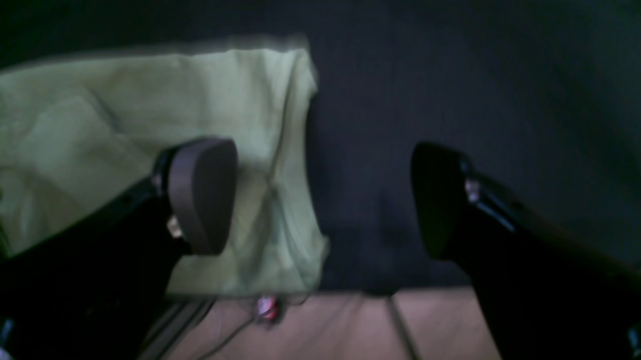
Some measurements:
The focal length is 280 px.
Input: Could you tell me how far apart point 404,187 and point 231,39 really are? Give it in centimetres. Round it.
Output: approx. 18 cm
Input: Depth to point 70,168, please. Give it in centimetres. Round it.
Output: approx. 20 cm
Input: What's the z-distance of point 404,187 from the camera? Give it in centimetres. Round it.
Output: approx. 23 cm
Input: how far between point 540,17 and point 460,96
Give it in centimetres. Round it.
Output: approx. 9 cm
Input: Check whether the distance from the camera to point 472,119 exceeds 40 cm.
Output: no
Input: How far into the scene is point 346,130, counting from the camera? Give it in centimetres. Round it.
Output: approx. 23 cm
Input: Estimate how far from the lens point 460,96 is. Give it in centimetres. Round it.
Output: approx. 23 cm
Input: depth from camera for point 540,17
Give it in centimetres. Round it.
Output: approx. 23 cm
